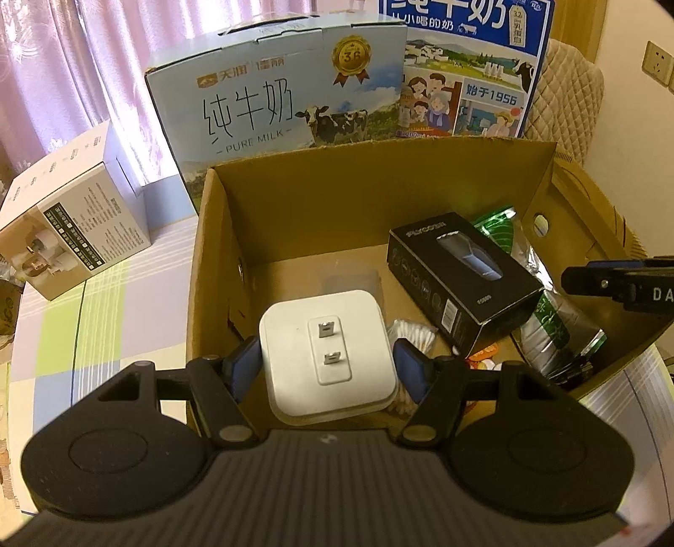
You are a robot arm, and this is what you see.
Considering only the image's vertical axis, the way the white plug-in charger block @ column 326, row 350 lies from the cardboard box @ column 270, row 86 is down.
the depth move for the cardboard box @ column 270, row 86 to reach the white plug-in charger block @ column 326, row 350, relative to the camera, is closer
